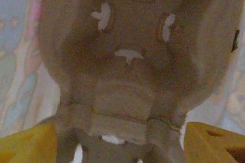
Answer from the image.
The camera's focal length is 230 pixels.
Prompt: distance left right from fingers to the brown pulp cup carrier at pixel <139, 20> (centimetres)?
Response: 1.3 cm to the right

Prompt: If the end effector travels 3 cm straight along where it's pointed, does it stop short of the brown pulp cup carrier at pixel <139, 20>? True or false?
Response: true

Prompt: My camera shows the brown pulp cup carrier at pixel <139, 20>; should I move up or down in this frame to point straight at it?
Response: up

